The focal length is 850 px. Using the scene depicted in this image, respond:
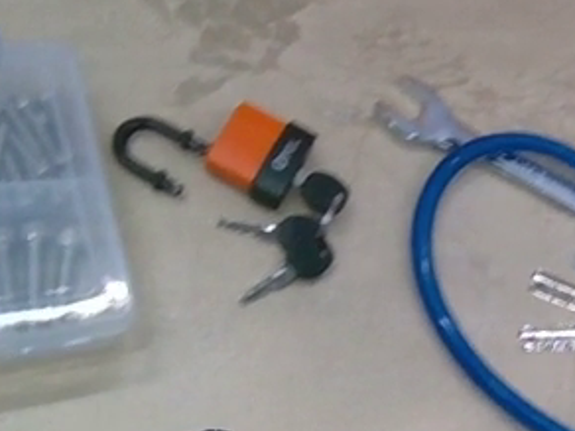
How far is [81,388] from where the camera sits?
0.392 m

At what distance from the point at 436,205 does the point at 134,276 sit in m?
0.162

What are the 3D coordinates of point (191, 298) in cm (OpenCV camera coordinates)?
(-4.3, 4.0, 42.3)

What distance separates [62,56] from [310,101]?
0.439 ft

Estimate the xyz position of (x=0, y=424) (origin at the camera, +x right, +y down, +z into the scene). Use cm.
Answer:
(-11.5, 8.7, 37.8)

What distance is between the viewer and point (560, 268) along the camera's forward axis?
0.491m

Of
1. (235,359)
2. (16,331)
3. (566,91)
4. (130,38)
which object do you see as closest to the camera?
(16,331)

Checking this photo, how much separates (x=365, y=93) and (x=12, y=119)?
194 mm

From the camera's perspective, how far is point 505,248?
19.14 inches

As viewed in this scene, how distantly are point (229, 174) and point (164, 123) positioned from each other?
42 millimetres

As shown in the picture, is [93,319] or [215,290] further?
[215,290]

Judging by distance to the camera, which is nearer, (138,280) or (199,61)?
(138,280)

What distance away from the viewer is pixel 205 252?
1.431 ft

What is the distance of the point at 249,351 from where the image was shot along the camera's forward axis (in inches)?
16.47

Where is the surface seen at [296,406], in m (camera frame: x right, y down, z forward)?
(0.004, 0.092, 0.412)

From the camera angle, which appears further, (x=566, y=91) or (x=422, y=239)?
(x=566, y=91)

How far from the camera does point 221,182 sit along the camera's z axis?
45.6 centimetres

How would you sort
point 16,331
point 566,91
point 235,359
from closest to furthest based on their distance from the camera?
point 16,331 → point 235,359 → point 566,91

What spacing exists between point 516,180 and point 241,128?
0.171m

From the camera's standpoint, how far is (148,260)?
42.7 centimetres

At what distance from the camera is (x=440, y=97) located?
20.63 inches

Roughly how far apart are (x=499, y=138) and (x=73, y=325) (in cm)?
26.5

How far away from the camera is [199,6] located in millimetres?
503
